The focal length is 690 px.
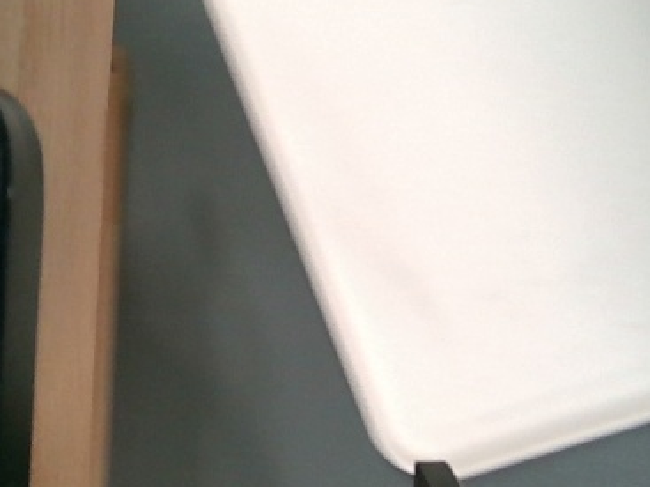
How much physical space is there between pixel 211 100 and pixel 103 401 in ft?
0.631

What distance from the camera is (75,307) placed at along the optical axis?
21.5 centimetres

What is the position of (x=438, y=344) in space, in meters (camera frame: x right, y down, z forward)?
(0.060, 0.055, 0.378)

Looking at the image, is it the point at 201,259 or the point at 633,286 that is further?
the point at 201,259

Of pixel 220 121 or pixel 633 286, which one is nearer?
pixel 633 286

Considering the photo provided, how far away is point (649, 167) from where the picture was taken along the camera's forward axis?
367mm

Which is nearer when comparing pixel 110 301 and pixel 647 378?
pixel 647 378

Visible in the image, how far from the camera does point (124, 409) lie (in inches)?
15.75

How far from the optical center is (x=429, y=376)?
14.88 inches

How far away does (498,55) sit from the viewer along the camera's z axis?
14.79 inches

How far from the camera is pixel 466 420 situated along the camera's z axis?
1.233 ft

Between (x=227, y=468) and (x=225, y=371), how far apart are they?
57 mm

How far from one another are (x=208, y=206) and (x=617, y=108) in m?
0.225

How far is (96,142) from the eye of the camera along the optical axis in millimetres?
235

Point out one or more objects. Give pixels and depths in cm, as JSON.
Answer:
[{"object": "handle bar", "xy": [2, 346], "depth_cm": 11.2}]

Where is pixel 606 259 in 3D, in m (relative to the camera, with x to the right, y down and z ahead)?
(0.144, 0.008, 0.369)

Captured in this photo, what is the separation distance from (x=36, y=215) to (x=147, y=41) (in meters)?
0.302

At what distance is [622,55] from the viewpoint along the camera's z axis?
0.369 m
